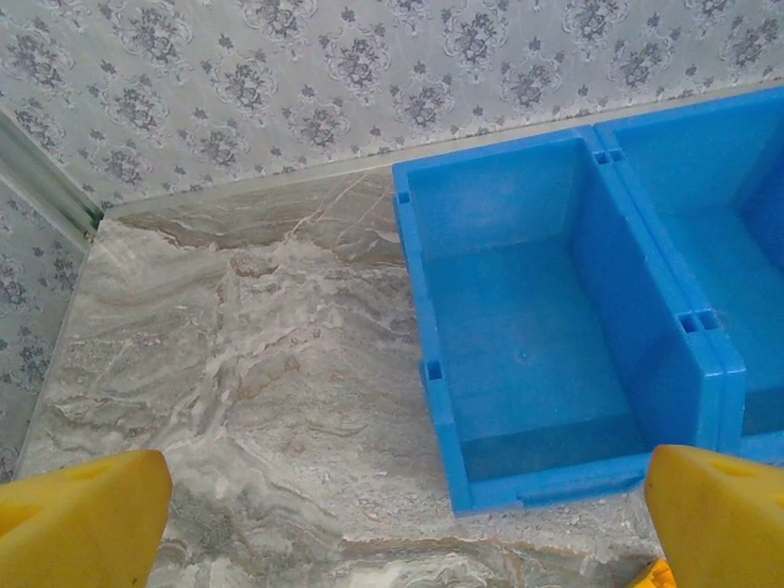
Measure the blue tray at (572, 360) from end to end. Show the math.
True span ≈ 24.9 cm
Edge pixels: (528, 139), (598, 494)
Apparent span = √((598 - 528)² + (494 - 139)²) = 362 px
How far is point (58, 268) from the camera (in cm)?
54.9
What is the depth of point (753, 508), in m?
0.066
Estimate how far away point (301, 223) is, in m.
0.501
